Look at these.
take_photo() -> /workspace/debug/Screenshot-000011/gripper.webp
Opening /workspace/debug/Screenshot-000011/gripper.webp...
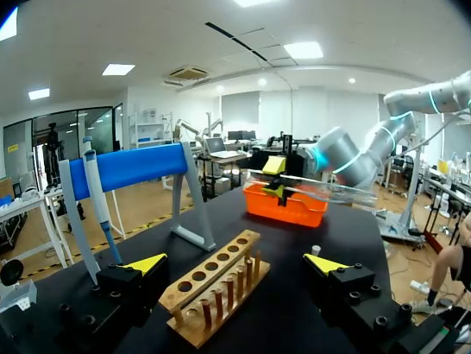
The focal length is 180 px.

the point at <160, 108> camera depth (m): 4.70
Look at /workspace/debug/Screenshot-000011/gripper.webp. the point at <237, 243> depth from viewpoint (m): 0.34
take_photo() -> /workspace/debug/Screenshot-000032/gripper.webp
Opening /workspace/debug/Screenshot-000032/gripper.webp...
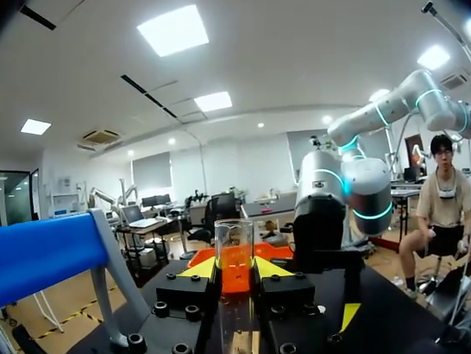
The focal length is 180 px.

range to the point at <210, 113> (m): 3.62
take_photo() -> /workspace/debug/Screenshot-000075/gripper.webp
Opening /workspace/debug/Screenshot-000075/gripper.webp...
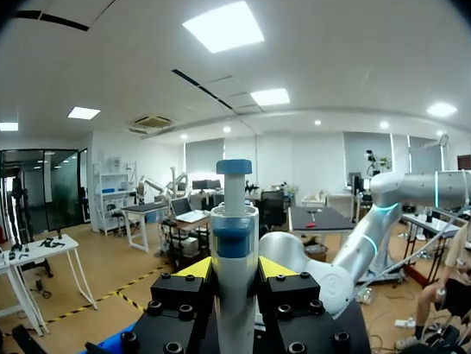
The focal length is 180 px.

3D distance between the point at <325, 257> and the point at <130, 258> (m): 2.93
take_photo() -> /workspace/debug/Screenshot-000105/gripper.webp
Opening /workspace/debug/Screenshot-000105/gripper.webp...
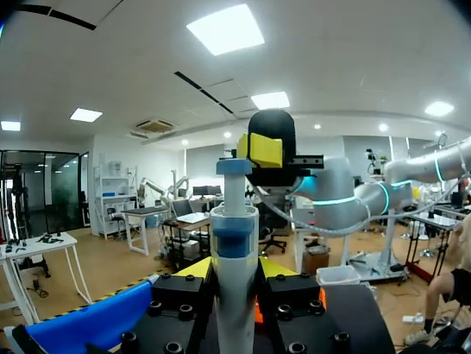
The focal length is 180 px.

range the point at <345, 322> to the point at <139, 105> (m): 3.60
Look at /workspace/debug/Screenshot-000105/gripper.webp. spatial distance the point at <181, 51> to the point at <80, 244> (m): 4.11
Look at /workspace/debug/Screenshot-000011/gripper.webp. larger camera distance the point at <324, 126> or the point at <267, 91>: point at <267, 91>
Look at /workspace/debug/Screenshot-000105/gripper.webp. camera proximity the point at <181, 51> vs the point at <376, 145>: point at <181, 51>
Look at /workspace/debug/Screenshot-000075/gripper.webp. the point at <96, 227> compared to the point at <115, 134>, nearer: point at <96, 227>
